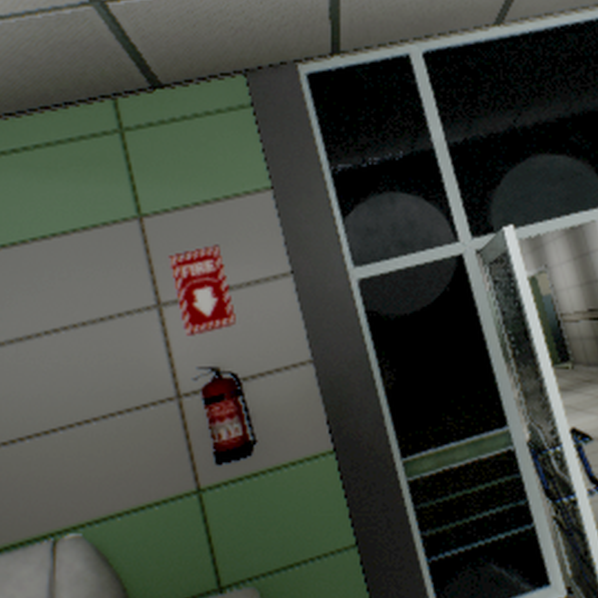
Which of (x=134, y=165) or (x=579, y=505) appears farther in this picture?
(x=134, y=165)

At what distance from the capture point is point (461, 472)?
3.98 m

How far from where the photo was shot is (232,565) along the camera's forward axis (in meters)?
4.01

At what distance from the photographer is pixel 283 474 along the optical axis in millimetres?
4014

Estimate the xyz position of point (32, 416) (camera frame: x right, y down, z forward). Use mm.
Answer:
(-1291, 575, 4122)

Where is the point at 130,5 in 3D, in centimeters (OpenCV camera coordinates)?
(-69, -128, 321)

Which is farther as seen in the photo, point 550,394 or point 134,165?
point 134,165

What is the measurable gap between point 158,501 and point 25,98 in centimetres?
219

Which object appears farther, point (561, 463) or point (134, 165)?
point (134, 165)

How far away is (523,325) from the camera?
3312mm

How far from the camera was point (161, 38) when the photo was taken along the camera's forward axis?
3561 millimetres

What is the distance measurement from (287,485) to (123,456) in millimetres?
854

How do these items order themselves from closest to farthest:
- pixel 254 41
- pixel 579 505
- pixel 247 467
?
pixel 579 505 → pixel 254 41 → pixel 247 467

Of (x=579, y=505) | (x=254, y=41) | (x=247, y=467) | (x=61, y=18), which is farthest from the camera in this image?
(x=247, y=467)

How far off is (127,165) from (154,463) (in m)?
1.60

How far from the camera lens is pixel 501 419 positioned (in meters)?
3.98

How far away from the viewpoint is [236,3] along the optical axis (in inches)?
131

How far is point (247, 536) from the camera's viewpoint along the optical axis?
13.2 ft

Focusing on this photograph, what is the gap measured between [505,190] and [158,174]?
6.46 feet

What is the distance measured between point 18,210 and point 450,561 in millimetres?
2995

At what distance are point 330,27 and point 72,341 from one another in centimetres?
214

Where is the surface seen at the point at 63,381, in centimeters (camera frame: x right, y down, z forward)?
(-115, 40, 412)

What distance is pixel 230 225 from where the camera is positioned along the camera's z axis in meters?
4.12
